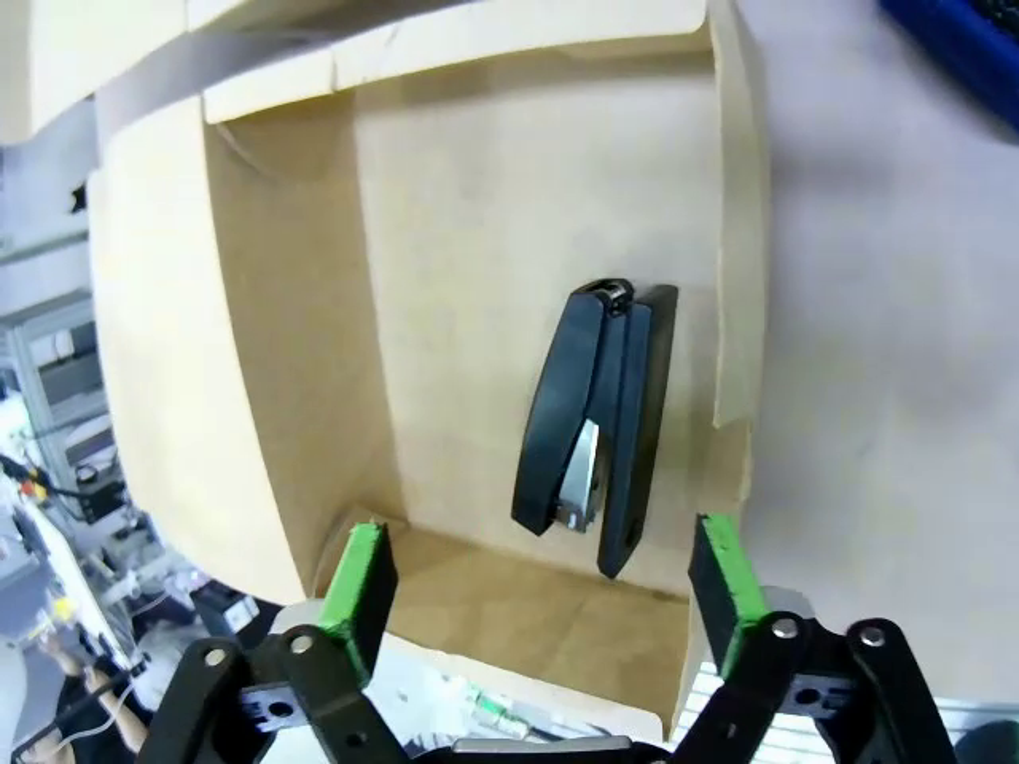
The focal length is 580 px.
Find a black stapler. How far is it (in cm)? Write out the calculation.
Location: (589, 449)
Edge pixels: (530, 413), (657, 434)
Size in the image = √((657 − 530)² + (434 − 413)²) = 129 px
True size ≈ 5.1 cm
Distance from the camera = focal length × true size ÷ size in the image = 580 × 5.1 ÷ 129 = 22.9 cm
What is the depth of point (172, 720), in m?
0.08
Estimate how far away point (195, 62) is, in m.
0.29
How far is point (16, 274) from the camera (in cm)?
223.0
